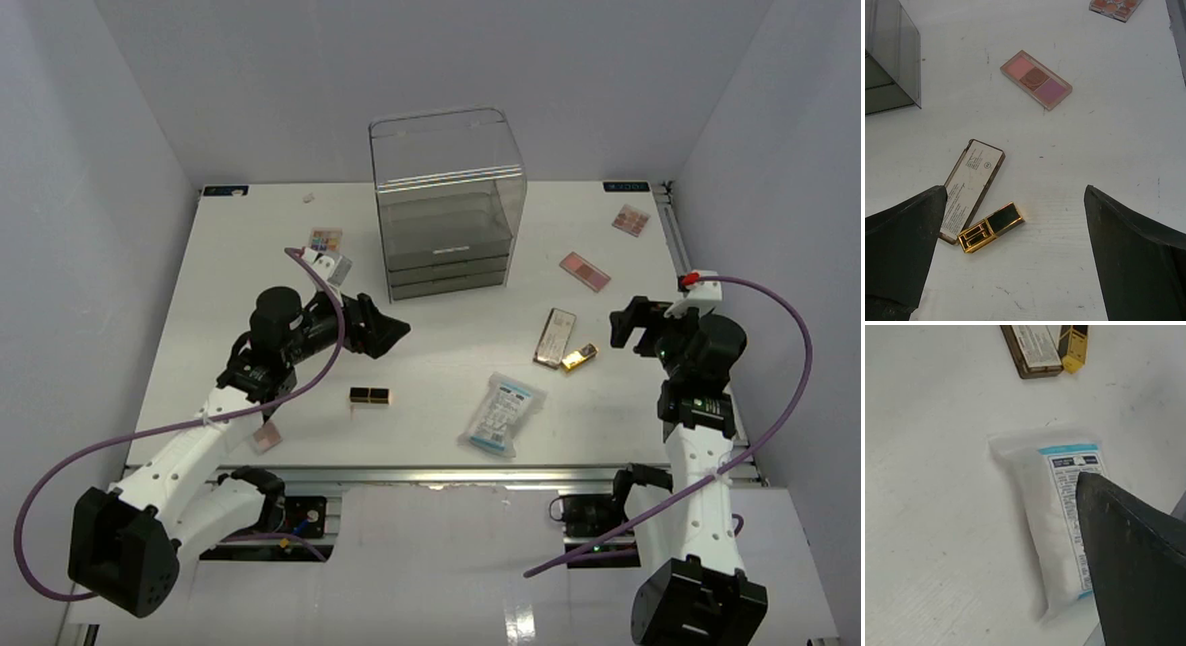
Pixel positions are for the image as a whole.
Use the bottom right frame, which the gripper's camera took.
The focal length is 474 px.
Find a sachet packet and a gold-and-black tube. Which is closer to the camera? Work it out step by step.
Sachet packet: at (1050, 510), depth ≈ 38.1 cm
Gold-and-black tube: at (1074, 336), depth ≈ 50.0 cm
Comparison: 38.1 < 50.0
Closer to the camera: sachet packet
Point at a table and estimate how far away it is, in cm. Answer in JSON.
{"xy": [900, 438], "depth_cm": 38.5}
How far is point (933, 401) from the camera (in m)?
0.414
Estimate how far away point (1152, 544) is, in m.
0.089
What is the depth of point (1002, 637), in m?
0.356
